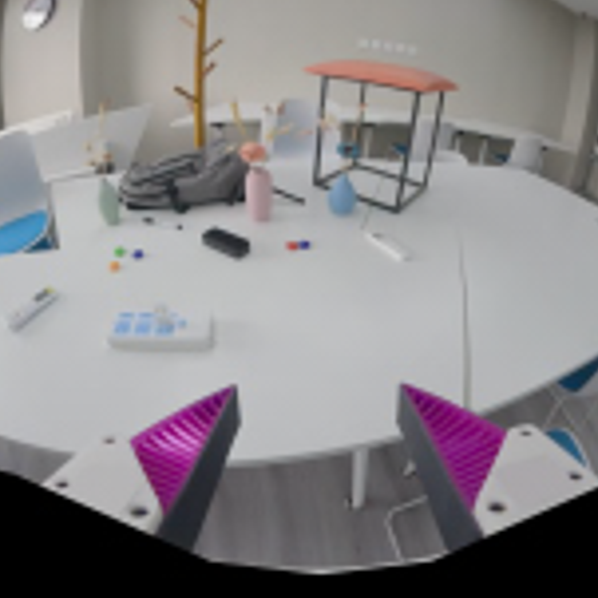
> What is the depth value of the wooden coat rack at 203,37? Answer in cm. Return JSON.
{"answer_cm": 117.9}
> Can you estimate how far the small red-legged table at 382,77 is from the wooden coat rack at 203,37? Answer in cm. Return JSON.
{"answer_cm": 92.3}
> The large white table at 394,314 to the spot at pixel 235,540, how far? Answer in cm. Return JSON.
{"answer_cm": 100.7}
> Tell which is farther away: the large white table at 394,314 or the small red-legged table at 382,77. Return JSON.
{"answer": "small red-legged table"}
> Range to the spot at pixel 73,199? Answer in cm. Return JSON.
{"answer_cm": 114.6}
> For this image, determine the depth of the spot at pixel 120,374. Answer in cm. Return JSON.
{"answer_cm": 56.5}
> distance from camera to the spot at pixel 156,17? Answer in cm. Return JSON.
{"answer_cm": 200.2}
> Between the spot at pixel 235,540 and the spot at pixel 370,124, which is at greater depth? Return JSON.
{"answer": "spot at pixel 370,124"}
